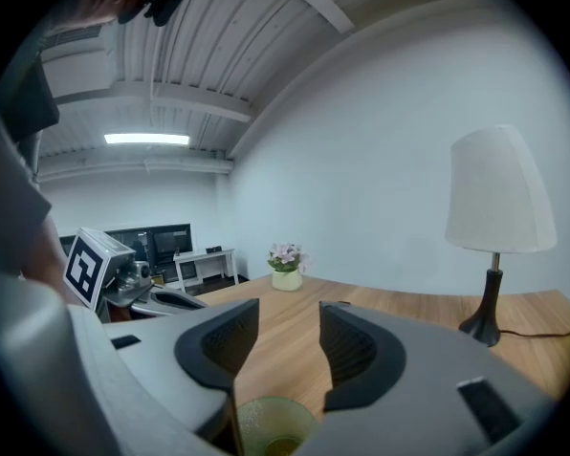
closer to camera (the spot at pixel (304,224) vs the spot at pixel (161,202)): The spot at pixel (304,224)
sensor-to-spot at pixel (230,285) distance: 2.55 m
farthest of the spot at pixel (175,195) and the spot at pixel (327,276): The spot at pixel (175,195)
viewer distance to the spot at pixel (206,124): 1.94 m
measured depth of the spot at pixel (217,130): 2.16 m
